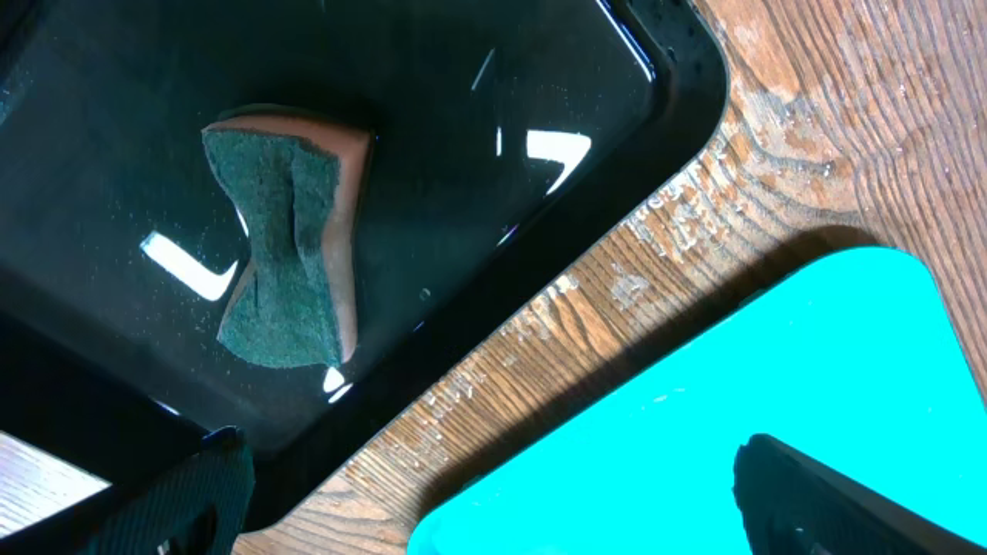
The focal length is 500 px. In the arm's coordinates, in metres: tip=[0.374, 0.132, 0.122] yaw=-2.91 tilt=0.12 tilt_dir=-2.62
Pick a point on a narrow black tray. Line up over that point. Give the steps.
Narrow black tray: pixel (77, 409)
Spot straight below the gripper: (458, 237)
Offset right in the image: about -0.160 m
Offset up in the image: about -0.063 m
Image right, in the arm's axes = (cos(yaw), sin(yaw)) = (cos(-2.91), sin(-2.91)) = (-0.973, -0.230)
Image up, in the arm's axes = (-sin(yaw), cos(yaw)) = (0.230, -0.973)
Move = offset right * image right + offset up * image up = -0.160 * (-0.973, -0.230) + (-0.063) * (0.230, -0.973) = (0.141, 0.098) m
Target = tip + move = (0.374, 0.132) + (0.141, 0.098) = (0.515, 0.230) m
Length of the move = sqrt(0.141^2 + 0.098^2) = 0.172 m
Lined up to begin with (within 0.02 m)? 0.172 >= 0.02, so no
